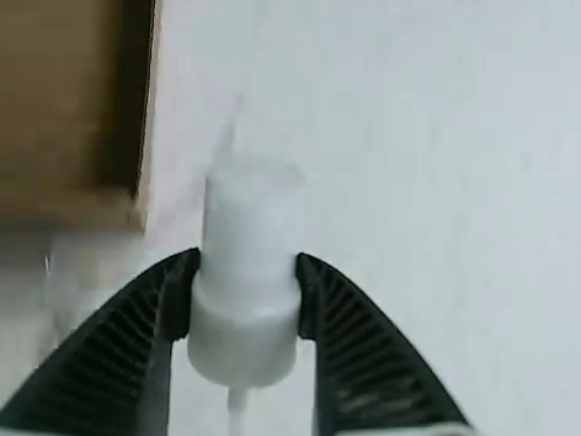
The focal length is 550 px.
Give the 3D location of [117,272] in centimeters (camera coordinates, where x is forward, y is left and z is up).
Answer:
(25.3, 8.0, -2.5)

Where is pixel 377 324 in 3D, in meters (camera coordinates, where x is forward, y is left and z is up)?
(0.112, -0.017, -0.021)

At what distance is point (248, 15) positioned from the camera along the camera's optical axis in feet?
0.971

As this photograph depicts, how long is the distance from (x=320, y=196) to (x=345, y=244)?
2.8 cm

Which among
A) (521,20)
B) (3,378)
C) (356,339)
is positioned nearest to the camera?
(356,339)

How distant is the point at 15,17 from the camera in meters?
0.268

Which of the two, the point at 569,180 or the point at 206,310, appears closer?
the point at 206,310

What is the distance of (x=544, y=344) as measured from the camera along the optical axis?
0.941 ft

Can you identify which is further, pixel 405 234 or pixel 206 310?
pixel 405 234

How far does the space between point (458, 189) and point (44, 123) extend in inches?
8.45

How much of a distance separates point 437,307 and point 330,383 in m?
0.200

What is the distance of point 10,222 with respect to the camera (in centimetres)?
24.6

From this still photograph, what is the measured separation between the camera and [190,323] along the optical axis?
129mm

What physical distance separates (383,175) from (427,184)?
0.083 ft

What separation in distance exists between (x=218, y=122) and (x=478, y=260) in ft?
0.501

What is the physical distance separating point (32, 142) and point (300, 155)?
131 millimetres

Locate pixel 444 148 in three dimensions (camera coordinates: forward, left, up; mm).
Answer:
(311, -85, 39)

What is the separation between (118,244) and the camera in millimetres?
257

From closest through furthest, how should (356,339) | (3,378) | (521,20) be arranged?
(356,339), (3,378), (521,20)

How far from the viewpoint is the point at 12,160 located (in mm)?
252

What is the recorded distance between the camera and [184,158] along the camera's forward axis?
274 millimetres

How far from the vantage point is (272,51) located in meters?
0.296
